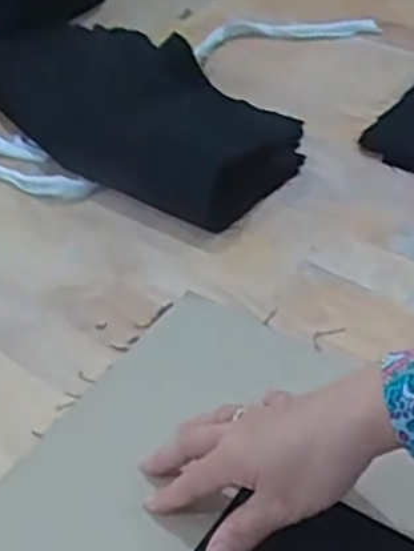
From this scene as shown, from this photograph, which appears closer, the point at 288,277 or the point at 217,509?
the point at 217,509

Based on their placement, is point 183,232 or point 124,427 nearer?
point 124,427

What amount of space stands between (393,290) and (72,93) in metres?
0.408

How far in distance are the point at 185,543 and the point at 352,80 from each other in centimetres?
53.0

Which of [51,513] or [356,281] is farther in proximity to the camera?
[356,281]

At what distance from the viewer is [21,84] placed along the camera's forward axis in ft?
2.880

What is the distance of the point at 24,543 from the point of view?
1.586ft

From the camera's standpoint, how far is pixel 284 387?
0.538 meters

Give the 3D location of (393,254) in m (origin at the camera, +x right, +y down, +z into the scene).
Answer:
(0.146, -0.016, 0.635)

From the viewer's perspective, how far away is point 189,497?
0.466m

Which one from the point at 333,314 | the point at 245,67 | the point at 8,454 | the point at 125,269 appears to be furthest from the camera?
the point at 245,67

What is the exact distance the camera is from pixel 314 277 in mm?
624

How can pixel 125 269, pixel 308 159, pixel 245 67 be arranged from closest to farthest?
pixel 125 269, pixel 308 159, pixel 245 67

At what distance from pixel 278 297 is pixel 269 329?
0.040 metres

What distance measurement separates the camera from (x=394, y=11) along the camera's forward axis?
3.089 feet

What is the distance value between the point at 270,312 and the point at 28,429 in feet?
0.617

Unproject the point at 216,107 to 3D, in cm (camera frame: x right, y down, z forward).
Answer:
(0.9, -17.0, 82.3)

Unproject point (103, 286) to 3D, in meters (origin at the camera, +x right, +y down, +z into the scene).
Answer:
(-0.081, 0.009, 0.648)

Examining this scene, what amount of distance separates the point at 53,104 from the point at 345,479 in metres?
0.556

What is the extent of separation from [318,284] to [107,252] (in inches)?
7.10

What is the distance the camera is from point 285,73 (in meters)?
0.872

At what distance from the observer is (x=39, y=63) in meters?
0.880

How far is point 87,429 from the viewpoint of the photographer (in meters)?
0.542
